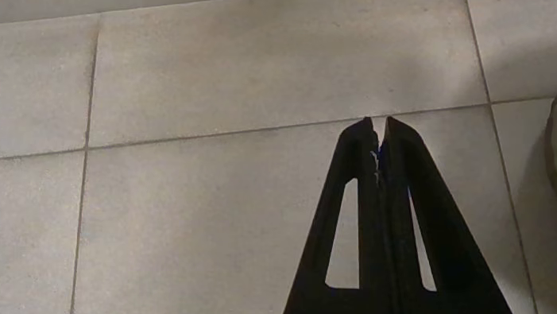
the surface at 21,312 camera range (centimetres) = 71.7
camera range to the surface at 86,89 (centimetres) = 80.8
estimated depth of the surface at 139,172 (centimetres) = 75.3
